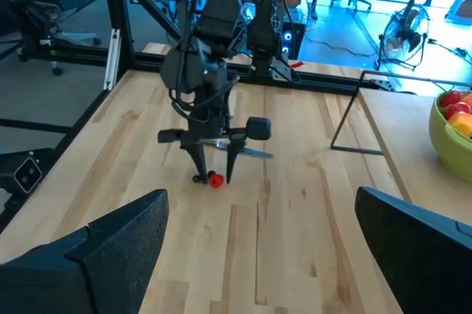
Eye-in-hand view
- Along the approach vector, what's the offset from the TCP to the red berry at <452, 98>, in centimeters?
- Roughly 26.9 cm.
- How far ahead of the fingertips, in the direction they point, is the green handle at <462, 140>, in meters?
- 0.190 m.
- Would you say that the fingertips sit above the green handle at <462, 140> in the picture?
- No.
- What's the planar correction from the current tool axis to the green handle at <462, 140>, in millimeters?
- It's 224 mm to the right and 35 mm down.
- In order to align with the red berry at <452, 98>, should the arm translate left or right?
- I'm going with right.
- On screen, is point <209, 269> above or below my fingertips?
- In the image, point <209, 269> is below the fingertips.
